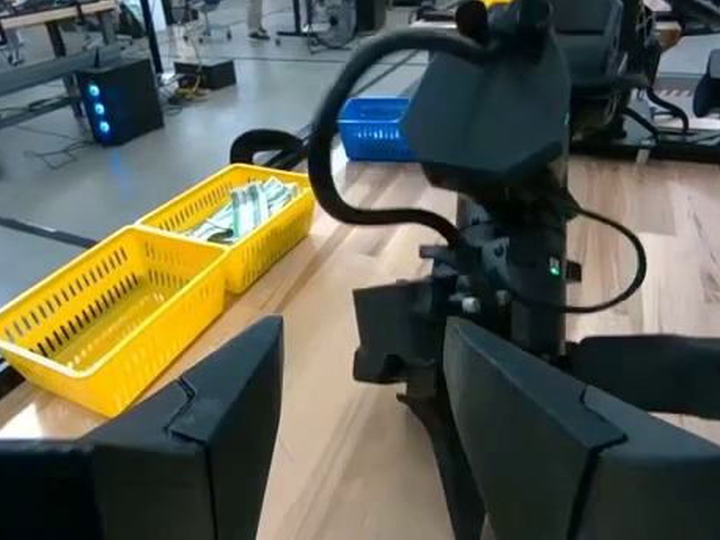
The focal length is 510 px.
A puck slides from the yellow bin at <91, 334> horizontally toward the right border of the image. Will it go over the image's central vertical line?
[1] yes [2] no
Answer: [1] yes
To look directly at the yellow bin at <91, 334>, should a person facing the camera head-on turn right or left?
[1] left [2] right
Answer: [2] right
